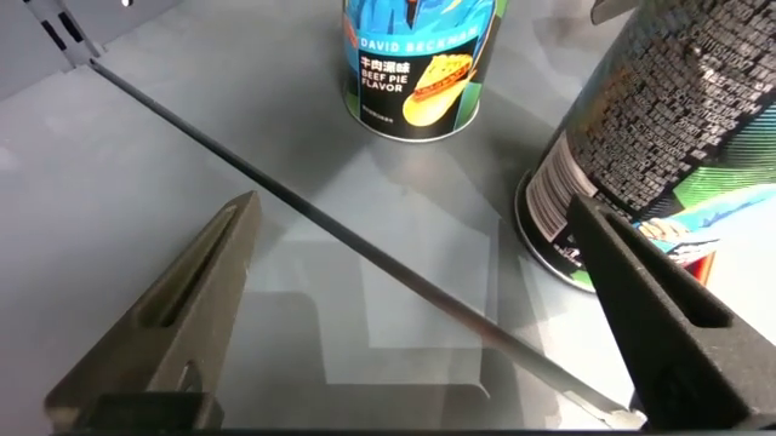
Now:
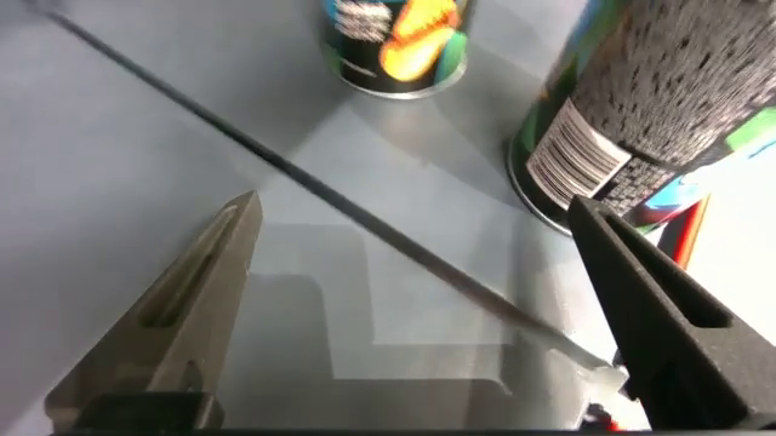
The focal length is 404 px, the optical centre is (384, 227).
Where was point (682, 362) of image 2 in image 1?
on the gripper
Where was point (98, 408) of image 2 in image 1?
on the gripper
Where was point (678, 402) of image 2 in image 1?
on the gripper
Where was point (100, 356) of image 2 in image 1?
on the gripper
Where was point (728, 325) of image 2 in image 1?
on the gripper
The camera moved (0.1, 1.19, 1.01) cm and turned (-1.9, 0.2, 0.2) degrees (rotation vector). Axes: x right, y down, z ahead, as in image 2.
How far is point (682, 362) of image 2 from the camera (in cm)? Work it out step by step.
In image 1: it moves with the camera, so can't triangulate
Estimated depth ≈ 7.8 cm
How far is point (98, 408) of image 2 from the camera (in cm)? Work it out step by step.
In image 1: it moves with the camera, so can't triangulate
Estimated depth ≈ 6.4 cm
